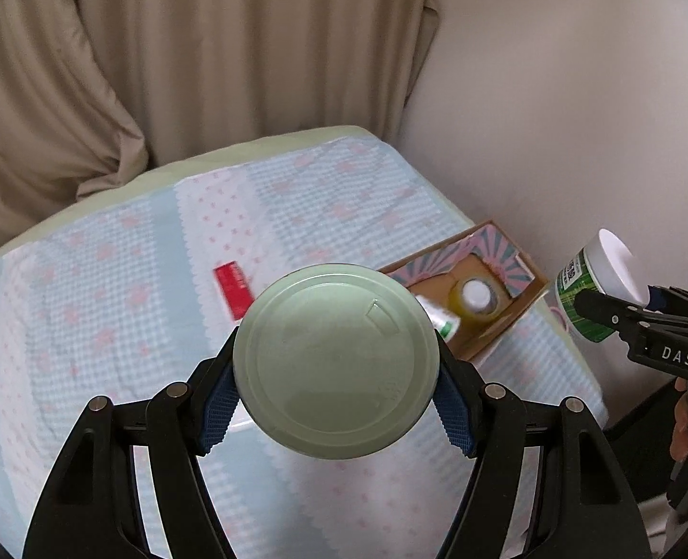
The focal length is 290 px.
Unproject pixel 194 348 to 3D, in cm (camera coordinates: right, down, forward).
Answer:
(-23.1, 10.9, 40.7)

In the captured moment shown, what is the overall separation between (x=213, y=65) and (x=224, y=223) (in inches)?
17.26

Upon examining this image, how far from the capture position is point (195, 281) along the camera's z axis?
470 mm

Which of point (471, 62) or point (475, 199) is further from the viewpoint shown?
point (475, 199)

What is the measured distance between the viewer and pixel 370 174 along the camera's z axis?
0.68 m

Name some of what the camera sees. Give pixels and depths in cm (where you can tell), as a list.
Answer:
- open cardboard box [509, 294]: 52.0 cm
- white bottle [441, 321]
- pale green lid [336, 362]: 8.8 cm
- light blue checked blanket [99, 308]: 40.2 cm
- yellow tape roll [475, 300]: 46.0 cm

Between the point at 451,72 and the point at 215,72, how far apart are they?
2.148 ft

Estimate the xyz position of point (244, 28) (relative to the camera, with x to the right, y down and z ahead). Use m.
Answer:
(-0.240, -0.608, 0.493)

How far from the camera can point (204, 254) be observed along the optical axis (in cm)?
50.2

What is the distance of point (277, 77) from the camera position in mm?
682

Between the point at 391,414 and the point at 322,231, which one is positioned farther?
the point at 322,231

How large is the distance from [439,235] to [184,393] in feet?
1.94

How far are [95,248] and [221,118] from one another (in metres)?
0.49

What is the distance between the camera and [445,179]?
877 mm

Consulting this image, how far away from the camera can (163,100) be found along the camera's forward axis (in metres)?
0.53

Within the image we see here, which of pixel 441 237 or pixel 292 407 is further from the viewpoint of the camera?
pixel 441 237

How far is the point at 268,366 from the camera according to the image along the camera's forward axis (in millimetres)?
86

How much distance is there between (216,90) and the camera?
0.61 m
